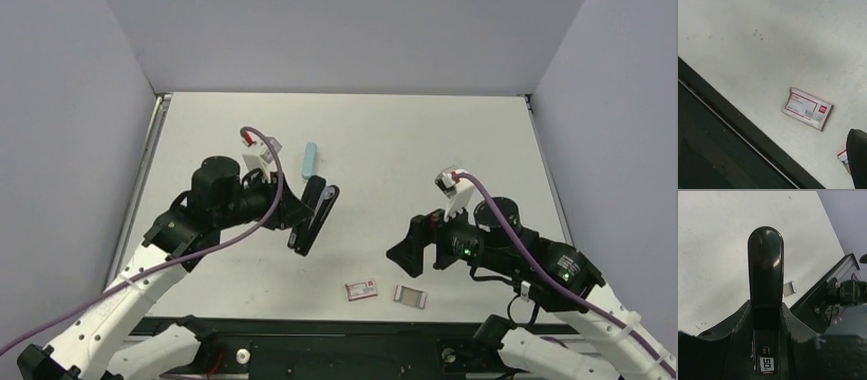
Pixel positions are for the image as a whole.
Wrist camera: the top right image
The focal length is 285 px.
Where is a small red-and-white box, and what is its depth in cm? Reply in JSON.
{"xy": [808, 108], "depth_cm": 40.6}
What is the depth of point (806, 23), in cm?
43.6
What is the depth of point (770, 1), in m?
0.466
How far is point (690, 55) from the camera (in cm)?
51.5
